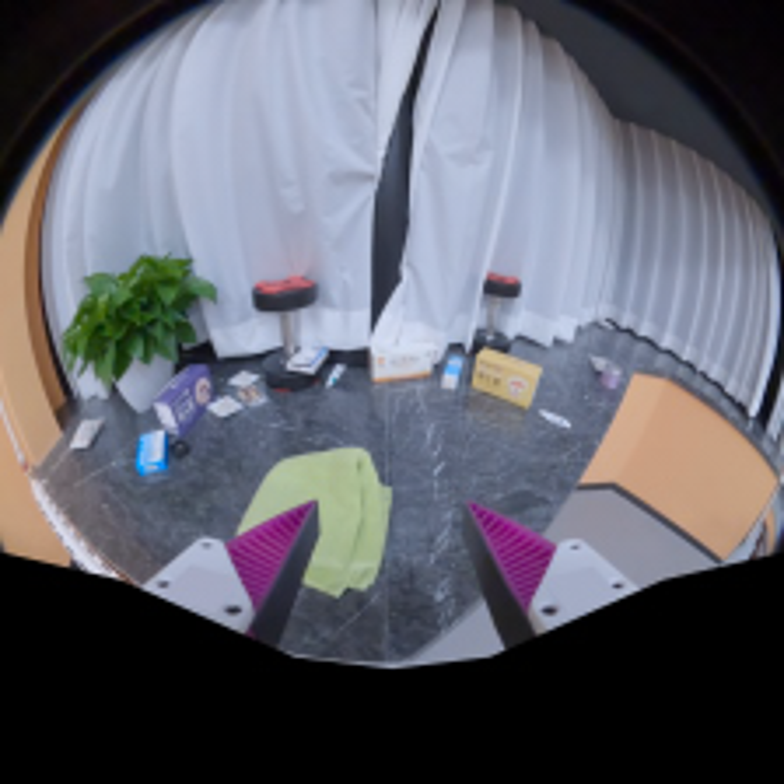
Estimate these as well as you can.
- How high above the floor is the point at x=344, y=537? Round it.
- ~0.03 m
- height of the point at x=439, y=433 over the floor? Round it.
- ~0.00 m
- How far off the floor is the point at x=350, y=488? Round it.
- ~0.08 m
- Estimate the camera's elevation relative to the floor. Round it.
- ~0.42 m
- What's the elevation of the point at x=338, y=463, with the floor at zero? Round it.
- ~0.11 m
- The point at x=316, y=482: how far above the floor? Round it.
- ~0.07 m
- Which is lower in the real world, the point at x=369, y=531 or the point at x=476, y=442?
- The point at x=476, y=442
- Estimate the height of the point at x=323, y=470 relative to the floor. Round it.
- ~0.09 m
